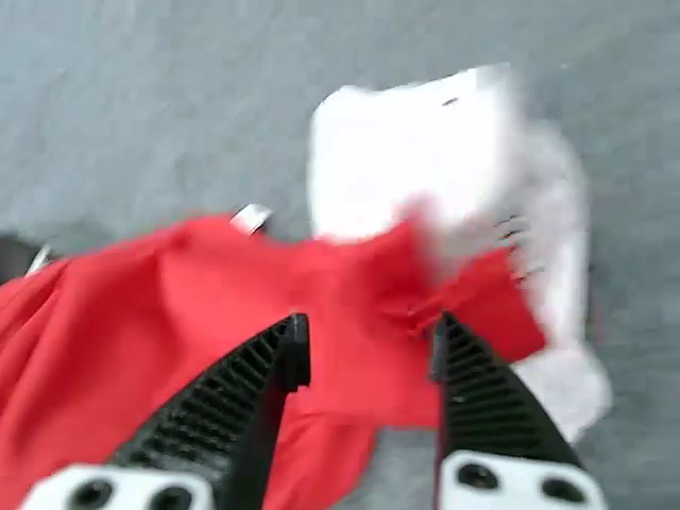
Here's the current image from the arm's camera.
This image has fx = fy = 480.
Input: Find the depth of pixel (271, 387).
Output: 11 cm
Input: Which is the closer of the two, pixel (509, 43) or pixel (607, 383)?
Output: pixel (607, 383)
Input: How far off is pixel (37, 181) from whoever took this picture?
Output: 31 cm
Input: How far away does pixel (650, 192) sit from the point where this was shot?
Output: 25 cm
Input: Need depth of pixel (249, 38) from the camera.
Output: 31 cm
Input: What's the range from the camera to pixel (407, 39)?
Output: 28 cm
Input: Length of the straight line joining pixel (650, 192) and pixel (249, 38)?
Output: 24 cm
